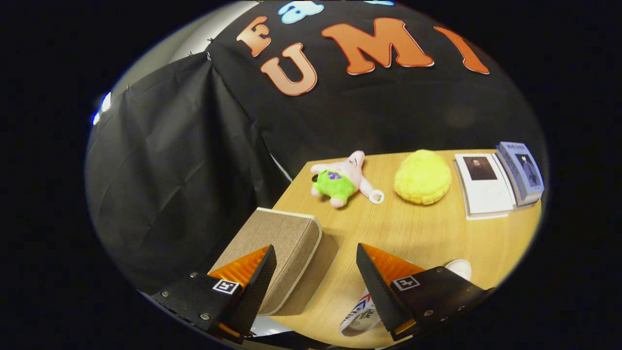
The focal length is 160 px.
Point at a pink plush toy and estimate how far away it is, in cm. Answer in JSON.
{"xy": [343, 179], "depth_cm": 48.8}
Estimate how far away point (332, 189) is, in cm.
49.9
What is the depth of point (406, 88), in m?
0.462
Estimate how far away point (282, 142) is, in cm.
106.5
